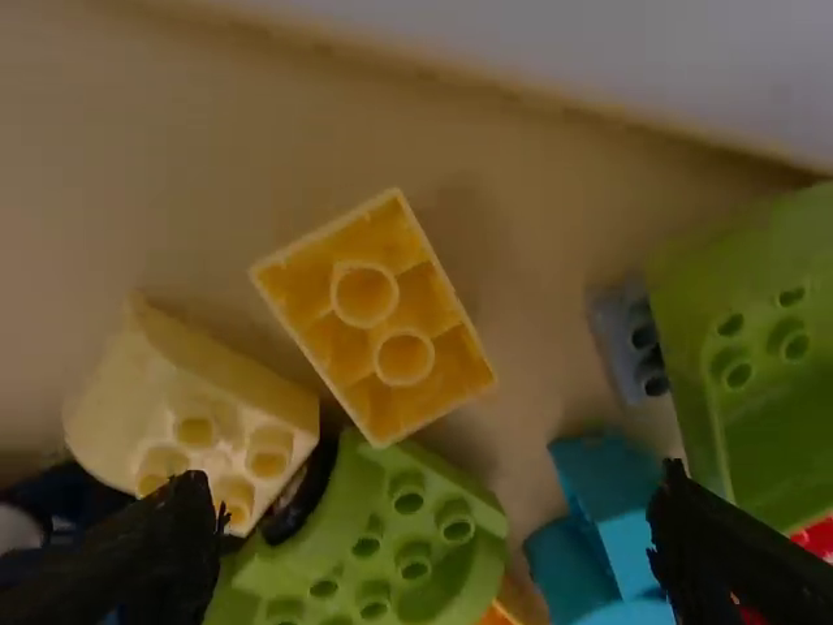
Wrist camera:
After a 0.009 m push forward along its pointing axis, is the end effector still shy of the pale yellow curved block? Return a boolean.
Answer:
True
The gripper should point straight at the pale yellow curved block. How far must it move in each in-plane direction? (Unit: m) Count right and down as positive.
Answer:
(-0.051, -0.005)
